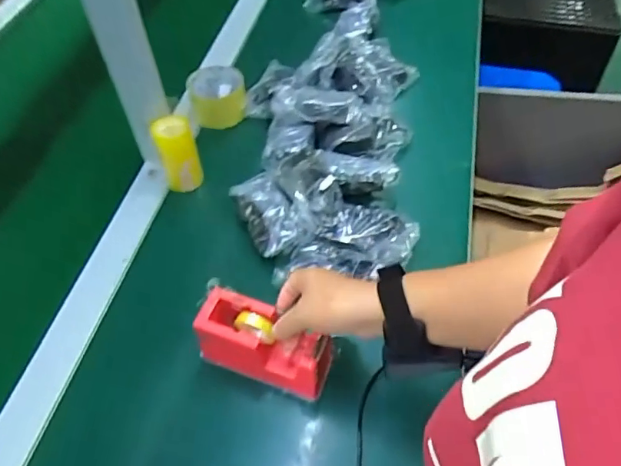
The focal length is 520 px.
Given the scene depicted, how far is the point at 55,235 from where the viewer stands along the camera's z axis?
3.797 ft

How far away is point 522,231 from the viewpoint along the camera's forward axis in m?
0.96

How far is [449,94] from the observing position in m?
1.45

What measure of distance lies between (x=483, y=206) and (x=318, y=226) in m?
0.51

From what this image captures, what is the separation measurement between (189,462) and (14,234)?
0.83m

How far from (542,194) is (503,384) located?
87.4 cm

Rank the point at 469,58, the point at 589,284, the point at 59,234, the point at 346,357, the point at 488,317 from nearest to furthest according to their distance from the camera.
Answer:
the point at 589,284
the point at 488,317
the point at 346,357
the point at 59,234
the point at 469,58

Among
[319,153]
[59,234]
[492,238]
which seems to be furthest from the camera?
[59,234]

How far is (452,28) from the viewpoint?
1215 mm

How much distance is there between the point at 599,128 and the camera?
966mm

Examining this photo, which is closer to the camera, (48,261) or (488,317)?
(488,317)

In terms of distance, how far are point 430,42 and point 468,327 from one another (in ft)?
3.32

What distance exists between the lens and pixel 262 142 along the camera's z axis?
0.80 metres

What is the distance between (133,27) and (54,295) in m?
0.83

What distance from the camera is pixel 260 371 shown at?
20.46 inches

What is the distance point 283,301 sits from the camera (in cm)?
51.5

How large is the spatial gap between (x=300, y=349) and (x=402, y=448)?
0.495ft

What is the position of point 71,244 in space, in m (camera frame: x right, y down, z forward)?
(-0.535, 0.027, 1.158)

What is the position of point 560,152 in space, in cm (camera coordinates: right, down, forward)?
(49.2, -15.8, 101.8)

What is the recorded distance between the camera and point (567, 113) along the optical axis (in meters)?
0.96

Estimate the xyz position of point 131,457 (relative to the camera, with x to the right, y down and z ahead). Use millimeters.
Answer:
(-201, 253, 584)

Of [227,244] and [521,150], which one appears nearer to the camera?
[227,244]

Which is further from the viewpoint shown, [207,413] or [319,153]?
[319,153]
